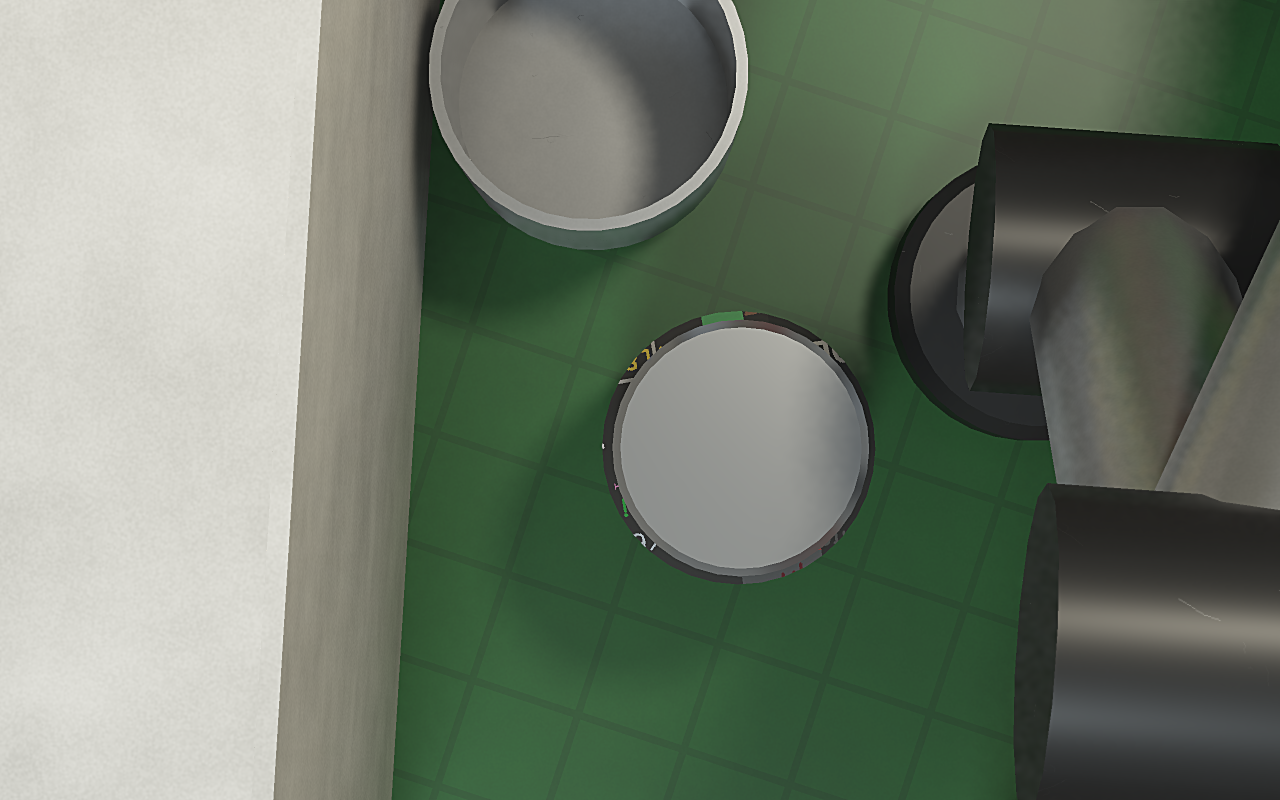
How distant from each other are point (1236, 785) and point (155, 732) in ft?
0.647

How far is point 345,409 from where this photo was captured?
73.2 cm

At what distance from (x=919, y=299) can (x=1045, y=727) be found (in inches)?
13.67

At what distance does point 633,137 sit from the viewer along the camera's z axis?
954mm

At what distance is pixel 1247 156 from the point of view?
749mm

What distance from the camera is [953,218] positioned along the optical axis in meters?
0.923

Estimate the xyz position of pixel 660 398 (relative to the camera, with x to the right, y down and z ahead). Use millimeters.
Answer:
(5, 0, 851)

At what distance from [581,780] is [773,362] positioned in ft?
0.539

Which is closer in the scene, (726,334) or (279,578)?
(279,578)

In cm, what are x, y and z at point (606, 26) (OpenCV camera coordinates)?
(-0.9, -10.5, 95.4)

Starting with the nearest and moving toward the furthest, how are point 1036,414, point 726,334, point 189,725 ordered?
point 189,725 < point 726,334 < point 1036,414

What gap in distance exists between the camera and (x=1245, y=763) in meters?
0.582

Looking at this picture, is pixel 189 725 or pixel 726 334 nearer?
pixel 189 725

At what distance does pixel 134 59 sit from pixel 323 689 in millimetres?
156

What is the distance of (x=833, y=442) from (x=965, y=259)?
0.095m

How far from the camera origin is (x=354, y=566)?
0.781 metres

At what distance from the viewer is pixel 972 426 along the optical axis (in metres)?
0.937

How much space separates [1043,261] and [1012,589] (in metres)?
0.237

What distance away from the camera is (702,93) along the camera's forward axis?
954 millimetres

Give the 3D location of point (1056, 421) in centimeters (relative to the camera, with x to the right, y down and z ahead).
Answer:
(8.4, 0.4, 68.4)

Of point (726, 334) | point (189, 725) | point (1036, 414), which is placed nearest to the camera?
point (189, 725)

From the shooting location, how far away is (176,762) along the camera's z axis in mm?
629
